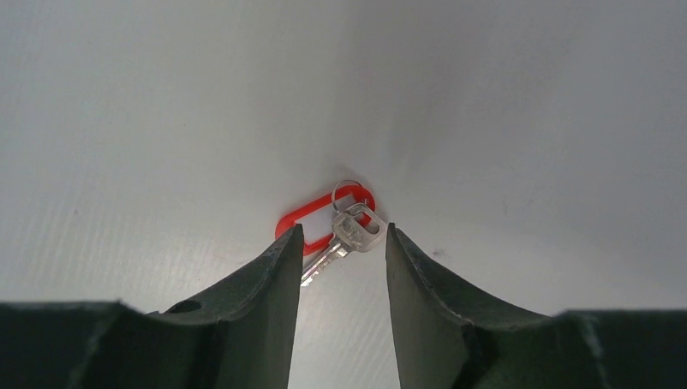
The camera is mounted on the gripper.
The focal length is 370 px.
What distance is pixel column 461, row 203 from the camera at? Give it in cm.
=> 17.8 centimeters
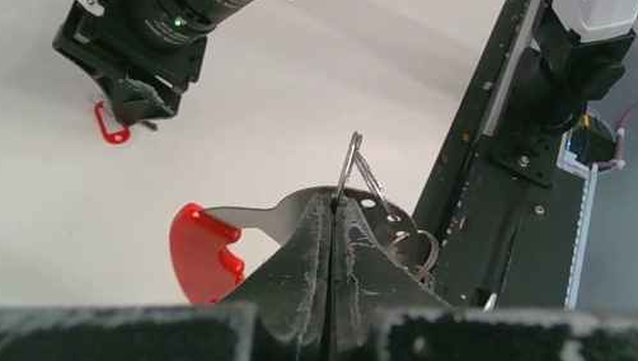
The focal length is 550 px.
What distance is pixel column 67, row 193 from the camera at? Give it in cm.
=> 44.1 centimeters
